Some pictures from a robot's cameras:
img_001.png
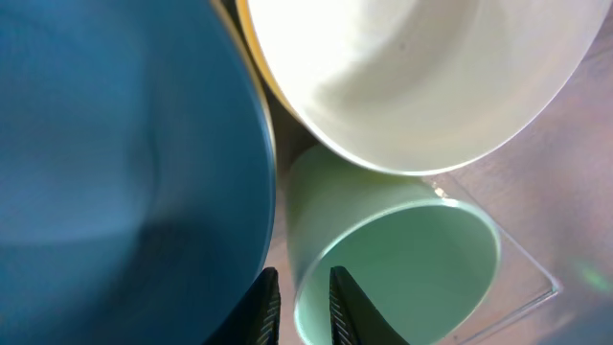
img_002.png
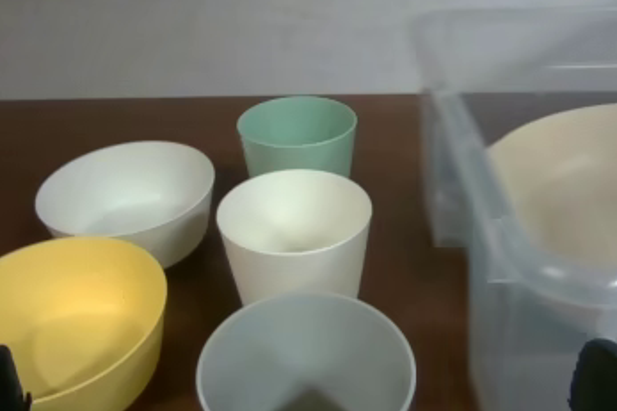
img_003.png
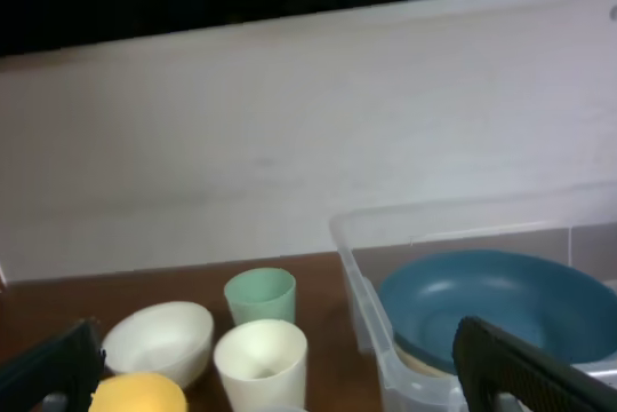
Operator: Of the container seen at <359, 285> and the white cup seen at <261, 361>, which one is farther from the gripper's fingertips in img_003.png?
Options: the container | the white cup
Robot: the white cup
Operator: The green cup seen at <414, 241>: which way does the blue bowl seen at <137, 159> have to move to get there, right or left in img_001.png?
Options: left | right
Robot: right
